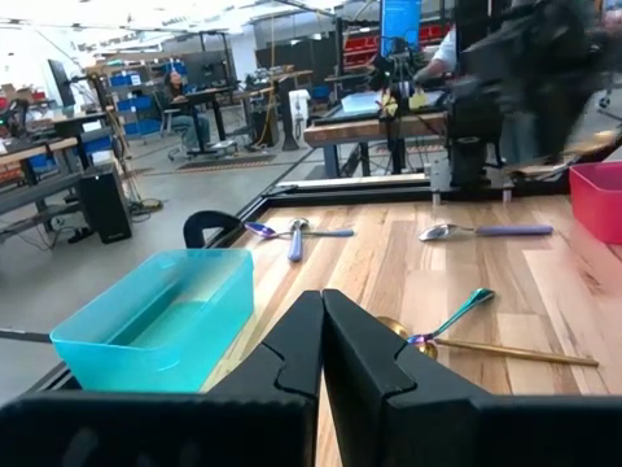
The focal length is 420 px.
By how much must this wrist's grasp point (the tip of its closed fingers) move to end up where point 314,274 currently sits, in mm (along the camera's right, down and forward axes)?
(0, 32, 426)

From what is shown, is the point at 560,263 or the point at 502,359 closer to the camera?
the point at 502,359

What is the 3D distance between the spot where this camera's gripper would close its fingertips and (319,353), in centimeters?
3.9

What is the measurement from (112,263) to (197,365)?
308.5 centimetres

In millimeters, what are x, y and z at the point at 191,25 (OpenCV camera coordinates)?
(-1393, -2414, 4786)

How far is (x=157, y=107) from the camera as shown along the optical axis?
5.24 m

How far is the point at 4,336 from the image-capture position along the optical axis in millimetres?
2303

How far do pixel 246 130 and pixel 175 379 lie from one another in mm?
5640

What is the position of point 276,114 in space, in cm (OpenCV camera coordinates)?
(-45.9, -156.0, 551.6)

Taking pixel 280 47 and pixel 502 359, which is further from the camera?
pixel 280 47

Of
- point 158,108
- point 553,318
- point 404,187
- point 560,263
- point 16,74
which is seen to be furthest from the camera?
point 158,108

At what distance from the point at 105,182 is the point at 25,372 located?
188.1 centimetres

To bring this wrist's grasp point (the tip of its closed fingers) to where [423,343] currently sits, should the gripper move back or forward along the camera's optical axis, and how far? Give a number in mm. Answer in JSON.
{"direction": "forward", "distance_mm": 261}

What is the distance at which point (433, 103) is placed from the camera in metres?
1.80

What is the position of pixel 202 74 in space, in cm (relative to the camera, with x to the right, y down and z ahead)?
(-132.0, -193.1, 503.5)

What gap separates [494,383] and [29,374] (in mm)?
2290

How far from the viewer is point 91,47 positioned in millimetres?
4391

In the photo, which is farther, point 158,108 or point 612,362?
point 158,108

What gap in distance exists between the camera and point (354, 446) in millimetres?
75

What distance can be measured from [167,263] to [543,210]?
53.0cm

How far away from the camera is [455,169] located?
71.4 cm

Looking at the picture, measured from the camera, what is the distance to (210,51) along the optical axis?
4926mm

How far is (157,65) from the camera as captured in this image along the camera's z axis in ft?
16.23

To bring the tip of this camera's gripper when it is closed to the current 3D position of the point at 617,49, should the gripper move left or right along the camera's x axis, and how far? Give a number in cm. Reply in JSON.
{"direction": "right", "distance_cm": 22.7}

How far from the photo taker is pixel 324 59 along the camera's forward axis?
191.74 inches

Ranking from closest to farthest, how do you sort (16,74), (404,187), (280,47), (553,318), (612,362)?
1. (612,362)
2. (553,318)
3. (404,187)
4. (16,74)
5. (280,47)

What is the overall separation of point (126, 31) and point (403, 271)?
16.928ft
